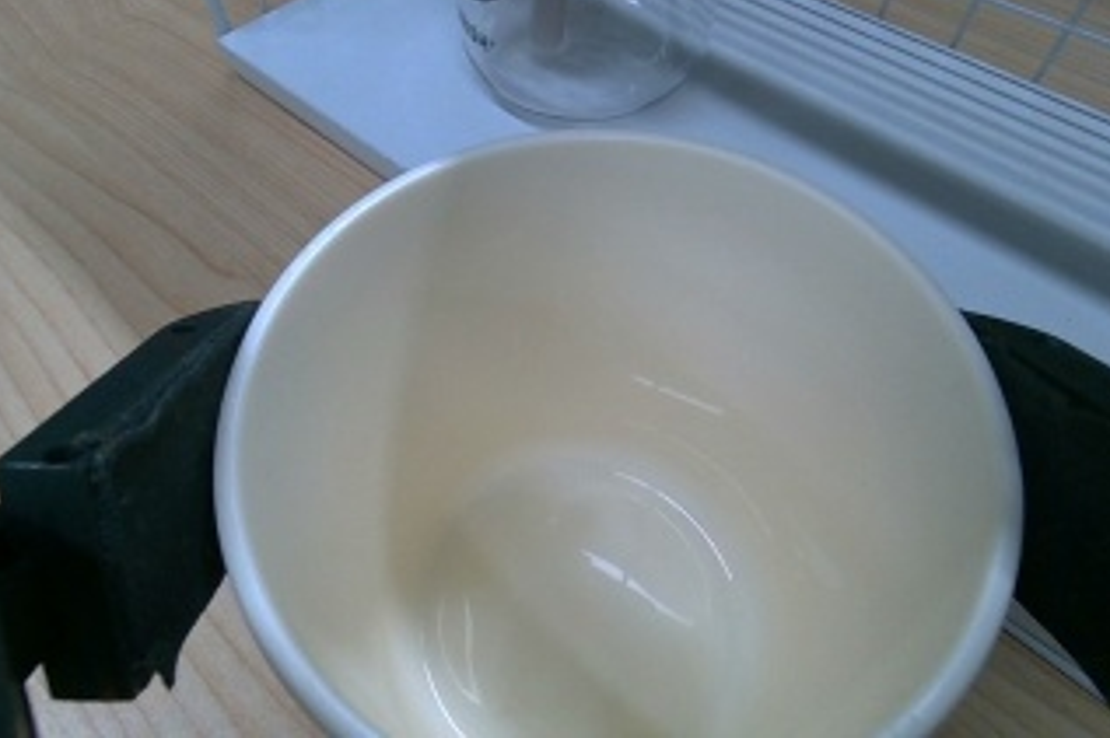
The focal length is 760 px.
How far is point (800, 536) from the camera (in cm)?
10.3
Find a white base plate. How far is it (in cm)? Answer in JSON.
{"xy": [912, 127], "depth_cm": 21.4}
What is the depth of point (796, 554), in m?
0.103
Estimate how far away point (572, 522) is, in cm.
12.7
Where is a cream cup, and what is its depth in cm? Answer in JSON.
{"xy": [614, 442], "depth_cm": 13.1}
